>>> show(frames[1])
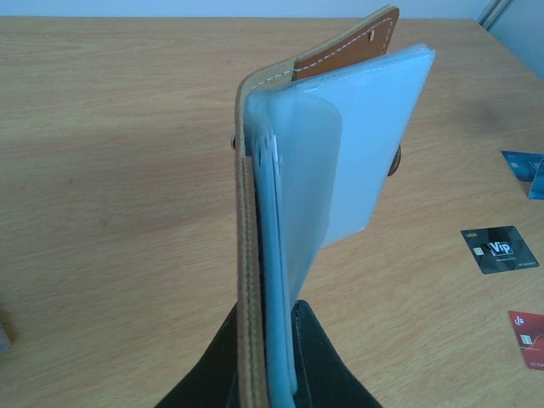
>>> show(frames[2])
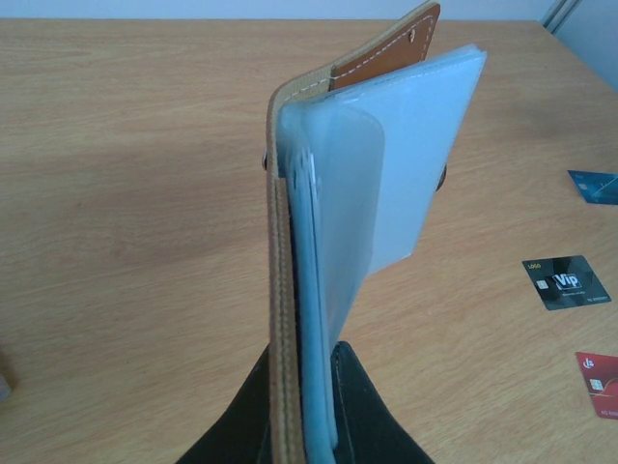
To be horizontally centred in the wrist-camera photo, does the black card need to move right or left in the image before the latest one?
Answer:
left
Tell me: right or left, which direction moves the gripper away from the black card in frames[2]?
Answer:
left
